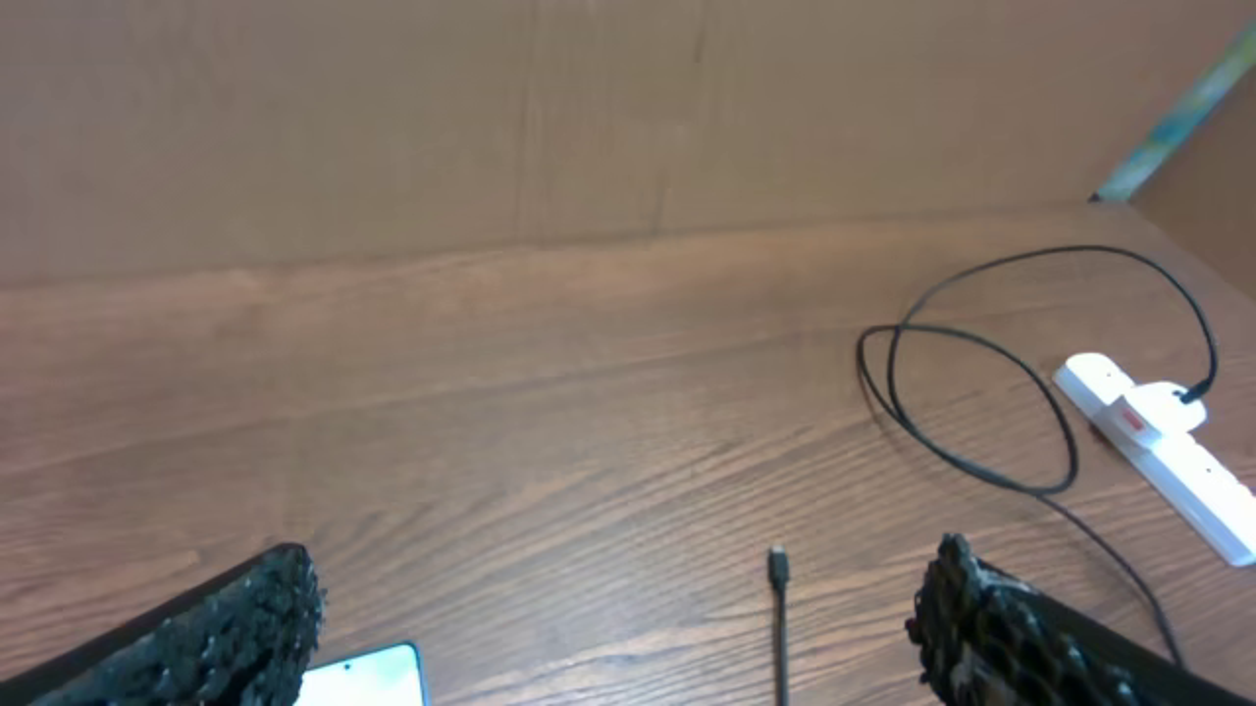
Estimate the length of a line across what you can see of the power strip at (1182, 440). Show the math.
Real size: about 6.7 cm
Edges: (1146, 475), (1206, 417)
Size in pixels = sqrt((1206 - 1146)^2 + (475 - 417)^2) = 83 px
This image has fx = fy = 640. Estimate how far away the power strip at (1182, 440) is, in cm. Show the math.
Depth = focal length * real size / size in pixels = 640 * 6.7 / 83 = 51.7 cm
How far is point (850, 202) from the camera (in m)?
0.733
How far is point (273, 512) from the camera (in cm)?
40.5
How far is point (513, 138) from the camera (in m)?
0.534
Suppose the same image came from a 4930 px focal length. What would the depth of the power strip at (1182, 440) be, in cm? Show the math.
Depth = focal length * real size / size in pixels = 4930 * 6.7 / 83 = 398.0 cm
